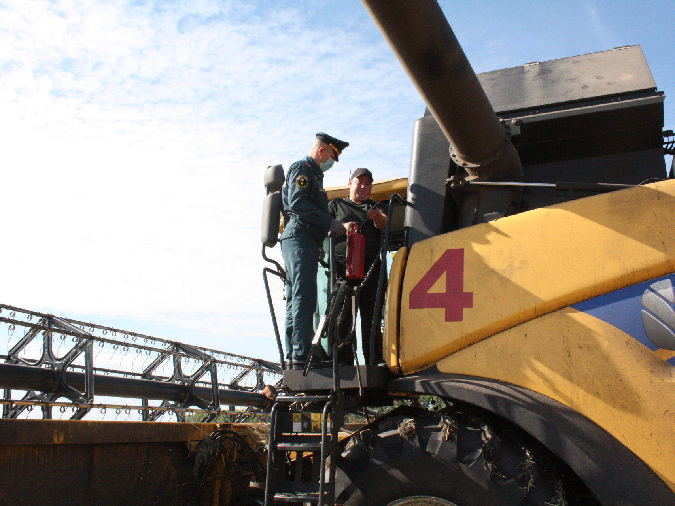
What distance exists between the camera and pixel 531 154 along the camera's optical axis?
3.81m

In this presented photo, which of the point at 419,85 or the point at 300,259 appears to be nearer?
the point at 419,85

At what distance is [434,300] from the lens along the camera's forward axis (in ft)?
9.71

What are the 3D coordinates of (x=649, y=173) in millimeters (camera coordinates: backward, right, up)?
(-3635, 2061, 526)

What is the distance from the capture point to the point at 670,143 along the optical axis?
3.76m

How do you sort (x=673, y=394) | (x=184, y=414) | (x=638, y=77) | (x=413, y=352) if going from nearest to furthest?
1. (x=673, y=394)
2. (x=413, y=352)
3. (x=638, y=77)
4. (x=184, y=414)

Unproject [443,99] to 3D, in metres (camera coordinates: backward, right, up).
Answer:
(-2.86, 0.55, 0.79)

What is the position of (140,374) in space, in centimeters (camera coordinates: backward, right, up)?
(-981, -348, -216)

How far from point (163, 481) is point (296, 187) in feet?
7.24

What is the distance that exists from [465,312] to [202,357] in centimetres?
823

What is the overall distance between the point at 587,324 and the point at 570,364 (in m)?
0.21

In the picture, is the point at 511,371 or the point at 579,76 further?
the point at 579,76

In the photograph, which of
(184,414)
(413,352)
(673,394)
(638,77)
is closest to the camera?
(673,394)

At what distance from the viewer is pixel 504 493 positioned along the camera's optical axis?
2.47 metres

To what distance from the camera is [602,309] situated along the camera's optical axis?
8.55 feet

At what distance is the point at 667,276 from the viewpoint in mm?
2575

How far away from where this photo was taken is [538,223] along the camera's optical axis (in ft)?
9.51

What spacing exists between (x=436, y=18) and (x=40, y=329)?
6.81 metres

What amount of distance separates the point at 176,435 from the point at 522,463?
2.47 m

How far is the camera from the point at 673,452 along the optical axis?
2.37m

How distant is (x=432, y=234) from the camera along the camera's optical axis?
3290 mm

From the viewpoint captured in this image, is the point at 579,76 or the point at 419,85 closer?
the point at 419,85

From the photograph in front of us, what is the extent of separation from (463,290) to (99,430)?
2.34 m
